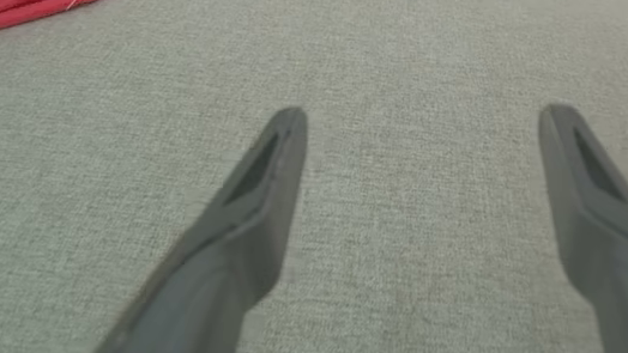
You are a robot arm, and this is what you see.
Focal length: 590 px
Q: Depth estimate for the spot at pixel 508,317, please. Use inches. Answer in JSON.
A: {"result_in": 7.9}
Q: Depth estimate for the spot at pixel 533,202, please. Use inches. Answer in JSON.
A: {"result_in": 9.2}
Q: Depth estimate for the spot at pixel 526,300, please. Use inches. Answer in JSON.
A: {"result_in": 8.1}
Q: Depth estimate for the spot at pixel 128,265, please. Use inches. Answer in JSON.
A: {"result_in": 8.5}
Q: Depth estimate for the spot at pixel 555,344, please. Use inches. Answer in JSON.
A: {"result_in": 7.7}
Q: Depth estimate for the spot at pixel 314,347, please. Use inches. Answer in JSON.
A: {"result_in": 7.8}
